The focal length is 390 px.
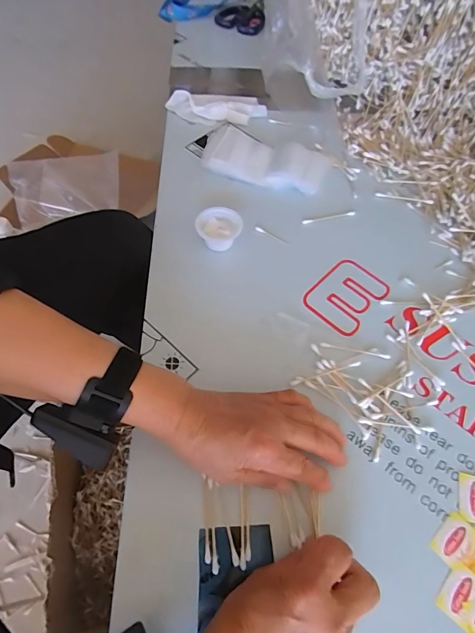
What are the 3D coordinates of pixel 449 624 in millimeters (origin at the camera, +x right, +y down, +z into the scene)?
(163, 236, 298)

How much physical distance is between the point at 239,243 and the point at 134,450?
26.3 centimetres

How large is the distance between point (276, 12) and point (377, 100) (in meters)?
0.200

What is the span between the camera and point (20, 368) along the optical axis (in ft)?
0.882

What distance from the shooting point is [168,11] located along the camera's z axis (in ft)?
2.438

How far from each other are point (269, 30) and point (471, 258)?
45.5 cm

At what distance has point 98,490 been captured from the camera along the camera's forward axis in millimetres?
688

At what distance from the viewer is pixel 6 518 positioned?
2.330ft

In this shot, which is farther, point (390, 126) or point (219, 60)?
point (219, 60)

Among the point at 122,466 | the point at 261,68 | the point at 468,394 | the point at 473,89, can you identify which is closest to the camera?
the point at 468,394

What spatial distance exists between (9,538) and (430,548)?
0.707 metres

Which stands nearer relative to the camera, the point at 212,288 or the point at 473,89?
the point at 212,288

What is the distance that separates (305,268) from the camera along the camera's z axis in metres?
0.458

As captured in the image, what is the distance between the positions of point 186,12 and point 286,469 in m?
0.841

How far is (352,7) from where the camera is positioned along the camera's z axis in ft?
1.738

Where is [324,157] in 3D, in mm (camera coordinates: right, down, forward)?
(122, -222, 543)

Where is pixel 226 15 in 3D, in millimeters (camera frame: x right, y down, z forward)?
(-22, -584, 753)

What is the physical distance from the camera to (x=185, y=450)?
307 mm

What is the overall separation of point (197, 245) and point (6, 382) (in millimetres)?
268

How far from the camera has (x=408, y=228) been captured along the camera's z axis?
1.625 feet

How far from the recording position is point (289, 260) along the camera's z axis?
1.521 feet

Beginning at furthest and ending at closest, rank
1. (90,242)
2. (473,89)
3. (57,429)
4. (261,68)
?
(261,68) > (473,89) > (90,242) > (57,429)

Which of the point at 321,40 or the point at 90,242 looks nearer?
the point at 90,242
